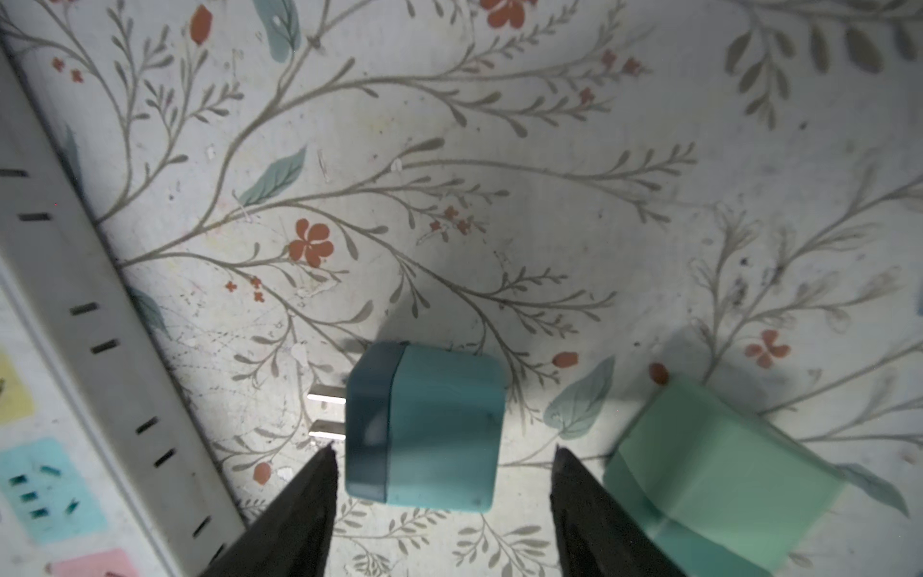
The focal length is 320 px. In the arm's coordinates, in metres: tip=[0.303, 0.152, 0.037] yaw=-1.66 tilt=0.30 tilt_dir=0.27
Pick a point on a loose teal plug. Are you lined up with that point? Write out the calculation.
Loose teal plug: pixel (429, 429)
Spot straight below the gripper: (441, 465)
Error right in the image ≈ -0.003 m
Error up in the image ≈ 0.011 m
Image right, in the arm's axes = (cos(yaw), sin(yaw)) = (cos(-1.66), sin(-1.66)) = (-0.089, -0.996)
Image up, in the arm's axes = (-sin(yaw), cos(yaw)) = (0.996, -0.089)
Move = error right × image right + error up × image up = -0.003 × (-0.089, -0.996) + 0.011 × (0.996, -0.089) = (0.011, 0.002) m
New position = tip + move = (0.303, 0.152) + (0.011, 0.002) = (0.314, 0.154) m
Distance to move = √(0.011² + 0.002²) = 0.011 m
Lined up (within 0.02 m)? 0.011 < 0.02, so yes
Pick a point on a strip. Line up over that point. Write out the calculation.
Strip: pixel (75, 309)
Spot straight below the gripper: (441, 465)
Error right in the image ≈ -0.118 m
Error up in the image ≈ 0.040 m
Image right, in the arm's axes = (cos(yaw), sin(yaw)) = (cos(-1.66), sin(-1.66)) = (-0.089, -0.996)
Image up, in the arm's axes = (-sin(yaw), cos(yaw)) = (0.996, -0.089)
Move = error right × image right + error up × image up = -0.118 × (-0.089, -0.996) + 0.040 × (0.996, -0.089) = (0.050, 0.114) m
New position = tip + move = (0.303, 0.152) + (0.050, 0.114) = (0.353, 0.266) m
Distance to move = √(0.050² + 0.114²) = 0.124 m
Lined up before moving (within 0.02 m)? 0.124 ≥ 0.02, so no
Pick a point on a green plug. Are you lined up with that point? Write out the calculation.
Green plug: pixel (719, 480)
Spot straight below the gripper: (441, 465)
Error right in the image ≈ 0.075 m
Error up in the image ≈ 0.003 m
Image right, in the arm's axes = (cos(yaw), sin(yaw)) = (cos(-1.66), sin(-1.66)) = (-0.089, -0.996)
Image up, in the arm's axes = (-sin(yaw), cos(yaw)) = (0.996, -0.089)
Move = error right × image right + error up × image up = 0.075 × (-0.089, -0.996) + 0.003 × (0.996, -0.089) = (-0.004, -0.075) m
New position = tip + move = (0.303, 0.152) + (-0.004, -0.075) = (0.299, 0.077) m
Distance to move = √((-0.004)² + (-0.075)²) = 0.075 m
Lined up (within 0.02 m)? 0.075 ≥ 0.02, so no
